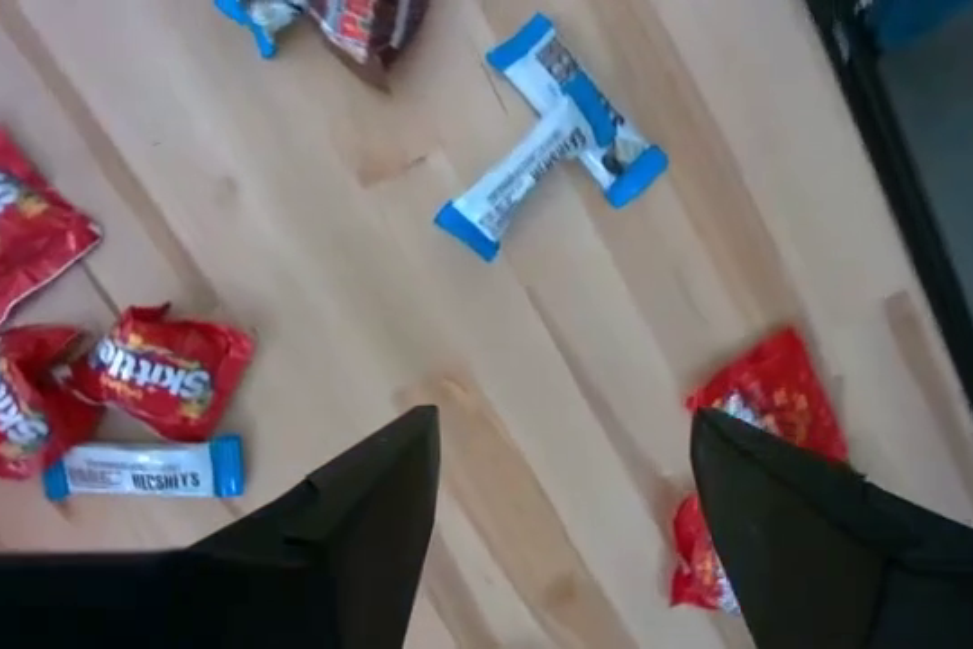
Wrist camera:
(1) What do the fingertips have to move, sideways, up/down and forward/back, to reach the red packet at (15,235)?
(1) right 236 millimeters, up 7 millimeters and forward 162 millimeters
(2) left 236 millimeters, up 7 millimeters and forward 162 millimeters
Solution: 2
